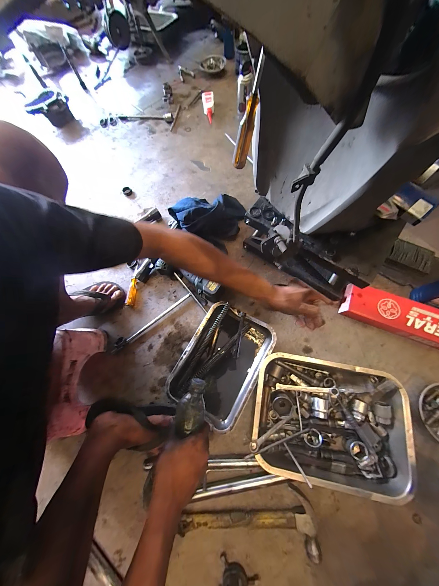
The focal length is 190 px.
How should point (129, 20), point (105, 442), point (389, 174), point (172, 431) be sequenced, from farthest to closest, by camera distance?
point (129, 20), point (105, 442), point (172, 431), point (389, 174)

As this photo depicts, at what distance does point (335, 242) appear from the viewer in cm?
47.3

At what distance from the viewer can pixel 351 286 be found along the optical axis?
0.582 meters

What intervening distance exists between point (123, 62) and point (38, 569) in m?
1.965

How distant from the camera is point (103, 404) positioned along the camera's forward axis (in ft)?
1.759

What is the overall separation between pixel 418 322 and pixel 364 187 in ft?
1.544

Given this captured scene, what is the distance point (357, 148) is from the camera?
31.0 centimetres

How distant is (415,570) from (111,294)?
40.65 inches

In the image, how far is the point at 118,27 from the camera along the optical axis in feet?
3.544

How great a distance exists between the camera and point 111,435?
1.375 ft

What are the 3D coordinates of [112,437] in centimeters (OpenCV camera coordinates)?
(-23.7, 31.9, 41.6)

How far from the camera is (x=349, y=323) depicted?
58.4 centimetres

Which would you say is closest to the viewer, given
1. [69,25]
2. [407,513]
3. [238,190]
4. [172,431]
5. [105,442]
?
[172,431]

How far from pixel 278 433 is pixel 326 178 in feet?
1.964

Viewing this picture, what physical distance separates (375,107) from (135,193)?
0.838 meters

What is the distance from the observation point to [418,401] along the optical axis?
1.664 ft

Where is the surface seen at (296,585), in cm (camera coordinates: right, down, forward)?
(16.8, 63.9, 41.3)

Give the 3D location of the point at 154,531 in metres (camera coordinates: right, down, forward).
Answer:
(-0.078, 0.288, 0.228)

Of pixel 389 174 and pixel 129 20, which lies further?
pixel 129 20

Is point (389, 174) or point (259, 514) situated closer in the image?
point (389, 174)

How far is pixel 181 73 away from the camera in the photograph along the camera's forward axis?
1007mm

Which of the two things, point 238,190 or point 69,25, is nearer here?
point 238,190

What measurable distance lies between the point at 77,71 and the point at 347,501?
2.336 meters
